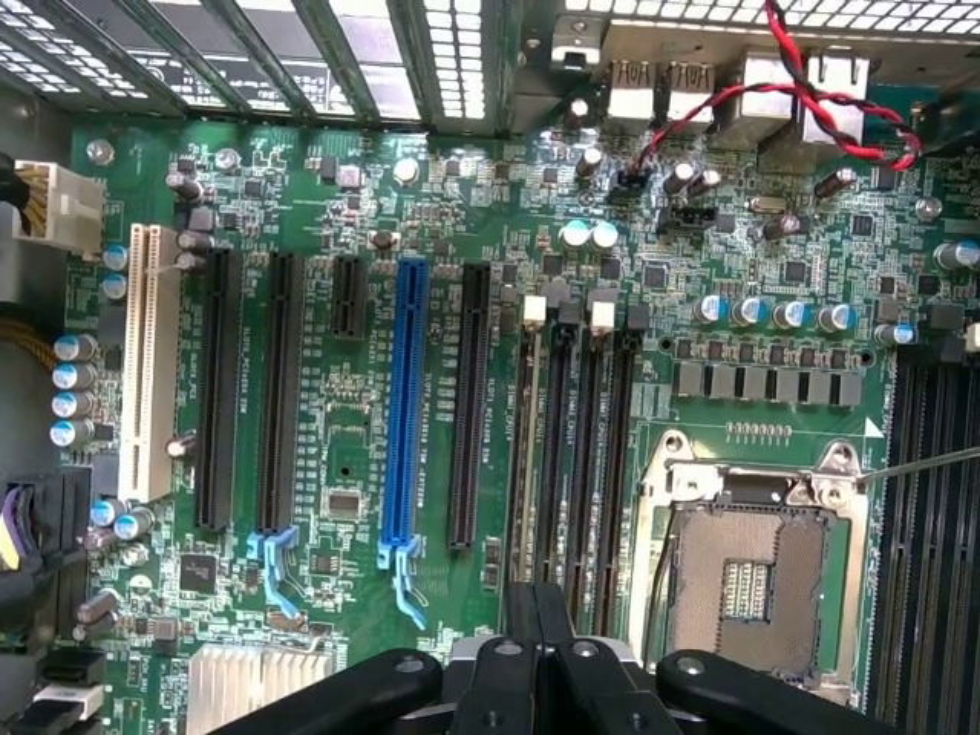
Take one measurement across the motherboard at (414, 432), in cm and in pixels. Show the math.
True size: about 27.2 cm
Edges: (57, 426), (887, 440)
Apparent size = sqrt((887 - 57)^2 + (440 - 426)^2) = 830 px
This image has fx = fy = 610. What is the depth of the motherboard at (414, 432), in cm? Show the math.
Distance from the camera = focal length * true size / apparent size = 610 * 27.2 / 830 = 20.0 cm
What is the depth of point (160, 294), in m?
0.186
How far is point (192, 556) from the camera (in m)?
0.201
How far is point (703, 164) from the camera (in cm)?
19.7
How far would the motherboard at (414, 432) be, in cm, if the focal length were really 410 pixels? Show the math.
Distance from the camera = focal length * true size / apparent size = 410 * 27.2 / 830 = 13.4 cm
